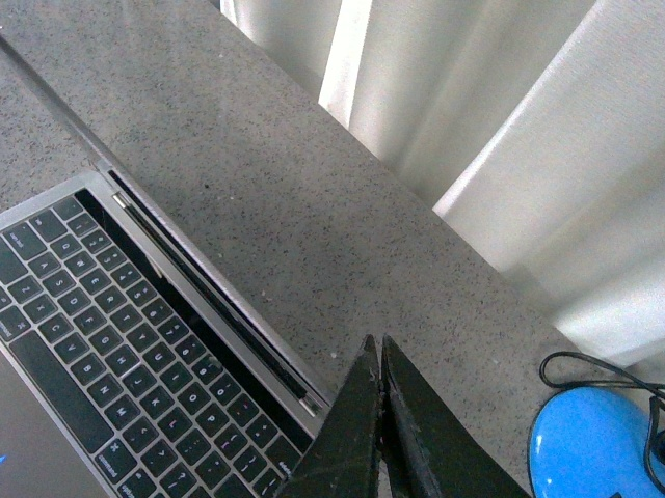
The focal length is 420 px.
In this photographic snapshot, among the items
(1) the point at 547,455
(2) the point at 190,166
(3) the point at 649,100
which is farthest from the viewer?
(2) the point at 190,166

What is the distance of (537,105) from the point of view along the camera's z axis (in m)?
0.27

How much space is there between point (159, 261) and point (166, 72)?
0.23 meters

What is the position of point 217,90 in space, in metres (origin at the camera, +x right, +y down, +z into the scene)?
(-0.119, -0.169, 0.425)

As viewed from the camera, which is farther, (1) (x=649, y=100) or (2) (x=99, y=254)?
(2) (x=99, y=254)

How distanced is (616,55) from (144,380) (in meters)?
0.34

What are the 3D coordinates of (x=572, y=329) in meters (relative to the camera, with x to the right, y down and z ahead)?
(0.213, 0.067, 0.365)

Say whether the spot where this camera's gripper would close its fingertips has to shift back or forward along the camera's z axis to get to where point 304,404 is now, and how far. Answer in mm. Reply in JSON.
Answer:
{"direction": "forward", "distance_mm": 187}

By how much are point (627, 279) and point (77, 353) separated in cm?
40.4

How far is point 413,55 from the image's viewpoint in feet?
1.10

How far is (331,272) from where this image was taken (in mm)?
353

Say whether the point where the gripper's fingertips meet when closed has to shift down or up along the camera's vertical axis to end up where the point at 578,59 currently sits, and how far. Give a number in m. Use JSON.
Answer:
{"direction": "up", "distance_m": 0.134}

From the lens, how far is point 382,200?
0.40m

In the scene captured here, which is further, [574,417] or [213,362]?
[574,417]

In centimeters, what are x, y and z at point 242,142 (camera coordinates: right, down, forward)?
(-8.7, -10.8, 40.0)

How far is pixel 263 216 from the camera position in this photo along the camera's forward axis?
366mm

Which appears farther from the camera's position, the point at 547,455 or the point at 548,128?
the point at 547,455

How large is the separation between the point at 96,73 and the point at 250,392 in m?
0.35

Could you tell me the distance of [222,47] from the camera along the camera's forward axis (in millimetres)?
458

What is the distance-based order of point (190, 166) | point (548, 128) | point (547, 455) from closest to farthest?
point (548, 128)
point (547, 455)
point (190, 166)

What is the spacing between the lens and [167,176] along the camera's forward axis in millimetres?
364

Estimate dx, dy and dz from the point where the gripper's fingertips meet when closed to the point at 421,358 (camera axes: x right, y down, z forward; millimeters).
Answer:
(63, 62, 233)

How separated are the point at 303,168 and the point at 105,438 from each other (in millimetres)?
270

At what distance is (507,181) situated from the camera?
12.74 inches

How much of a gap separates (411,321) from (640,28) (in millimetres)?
238

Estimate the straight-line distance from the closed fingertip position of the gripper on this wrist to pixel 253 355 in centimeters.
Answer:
21.2

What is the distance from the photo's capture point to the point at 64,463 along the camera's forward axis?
24.4 cm
